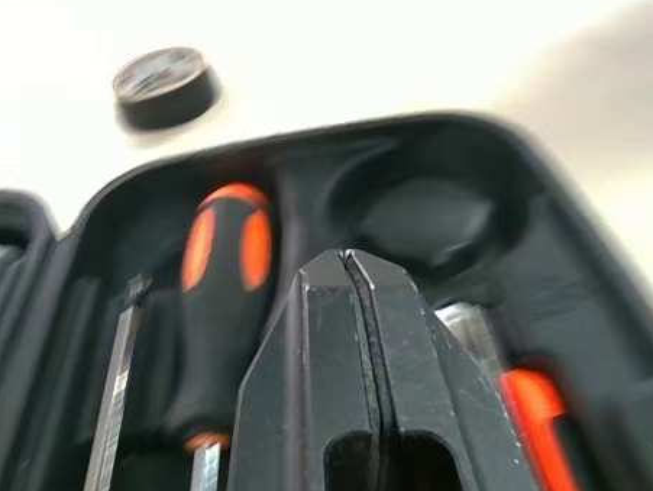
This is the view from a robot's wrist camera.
Pixel (52, 410) is at a depth of 13.0 centimetres.
Seen from the camera, of pixel (158, 310) and the small black tape roll at pixel (165, 87) the further one is the small black tape roll at pixel (165, 87).
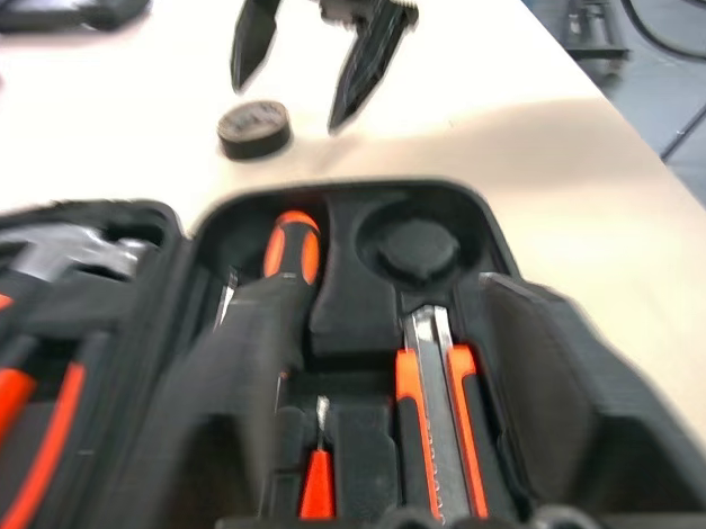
The utility knife at pixel (438, 411) is at a depth of 14.9 centimetres.
Seen from the camera, of pixel (435, 95) and pixel (214, 462) the further one is pixel (435, 95).
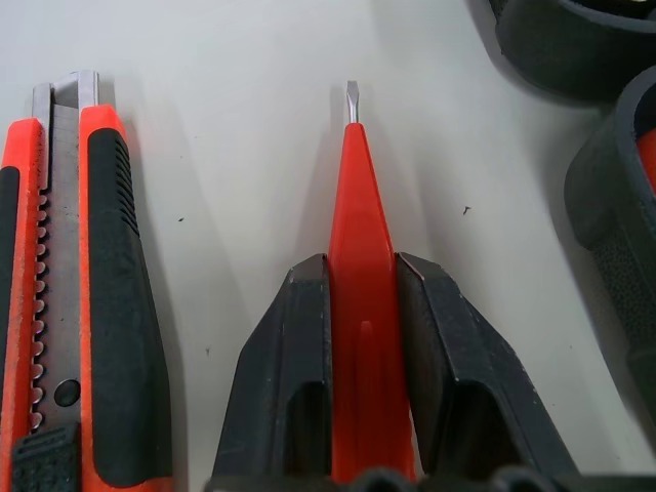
The slim orange tester screwdriver at pixel (361, 257) is at a depth of 9.1 centimetres.
Seen from the camera, of pixel (419, 138) and pixel (38, 270) the further one is pixel (419, 138).
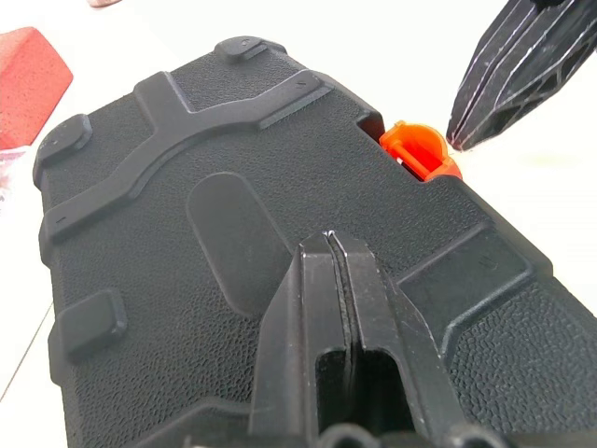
Pixel (159, 140) is at a depth of 16.1 centimetres.
Seen from the camera, of the latch at pixel (417, 148) and pixel (243, 92) the further one is pixel (243, 92).
